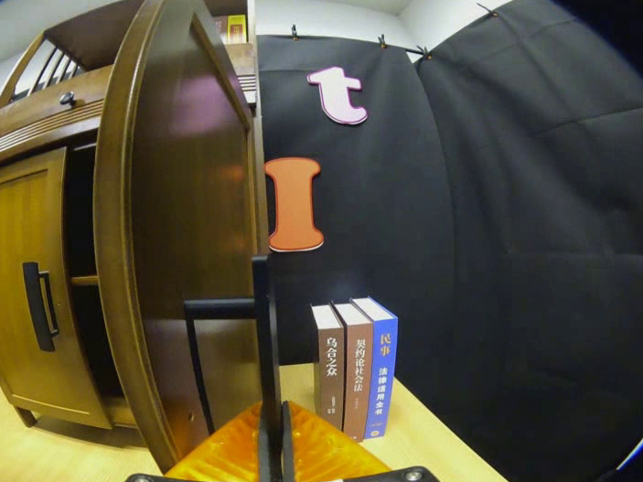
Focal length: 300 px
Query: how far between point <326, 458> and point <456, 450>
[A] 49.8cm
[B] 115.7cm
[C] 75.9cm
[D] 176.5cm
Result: A
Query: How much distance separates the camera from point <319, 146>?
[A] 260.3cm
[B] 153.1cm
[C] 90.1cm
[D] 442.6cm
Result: C
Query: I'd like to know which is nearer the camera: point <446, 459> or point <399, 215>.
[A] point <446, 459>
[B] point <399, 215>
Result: A
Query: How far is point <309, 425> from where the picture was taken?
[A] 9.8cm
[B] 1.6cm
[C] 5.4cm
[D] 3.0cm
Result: A
